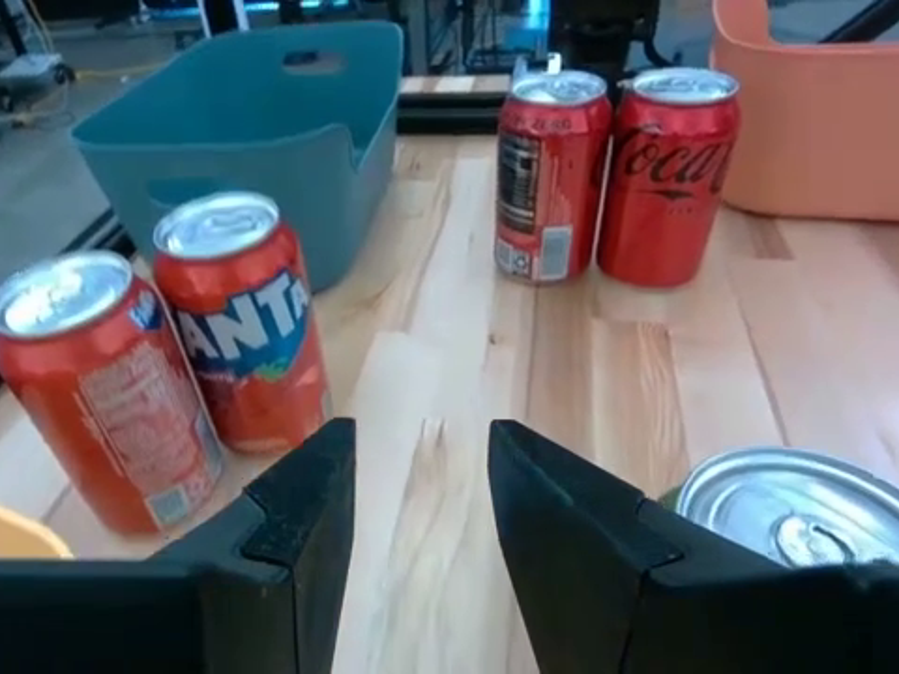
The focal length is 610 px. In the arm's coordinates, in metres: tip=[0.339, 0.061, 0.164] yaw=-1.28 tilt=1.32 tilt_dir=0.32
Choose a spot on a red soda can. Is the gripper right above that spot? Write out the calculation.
Red soda can: at (233, 283)
Where the gripper would land: below the image
Error right in the image: about -0.072 m
Error up in the image: about 0.140 m
Image right, in the arm's axes = (cos(yaw), sin(yaw)) = (cos(-1.28), sin(-1.28)) = (0.287, -0.958)
Image up, in the arm's axes = (-sin(yaw), cos(yaw)) = (0.958, 0.287)
Move = error right * image right + error up * image up = -0.072 * (0.287, -0.958) + 0.140 * (0.958, 0.287) = (0.113, 0.109) m
Target = tip + move = (0.339, 0.061) + (0.113, 0.109) = (0.452, 0.170) m
Distance to move = sqrt(0.113^2 + 0.109^2) = 0.157 m
Lined up (within 0.02 m)? 0.157 >= 0.02, so no
